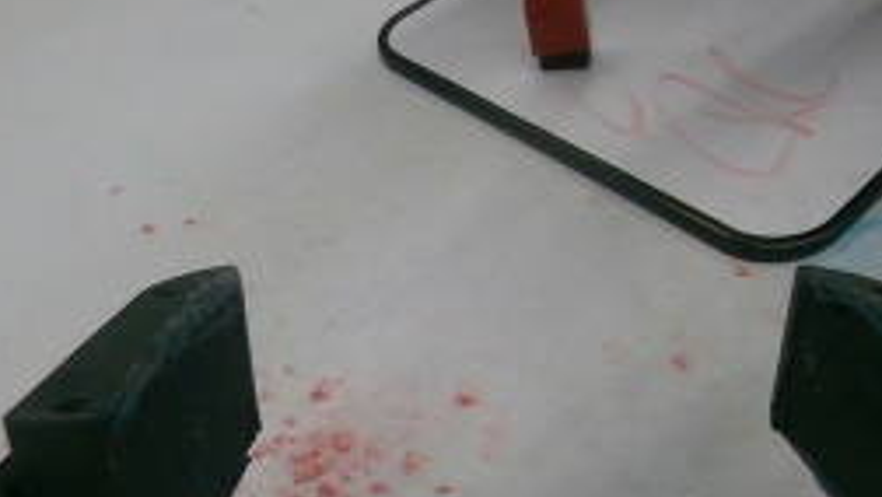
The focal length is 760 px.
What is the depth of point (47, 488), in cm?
6.7
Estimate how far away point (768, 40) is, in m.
0.214
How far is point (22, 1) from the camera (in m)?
0.308
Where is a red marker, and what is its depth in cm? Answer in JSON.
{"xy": [554, 8], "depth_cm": 20.7}
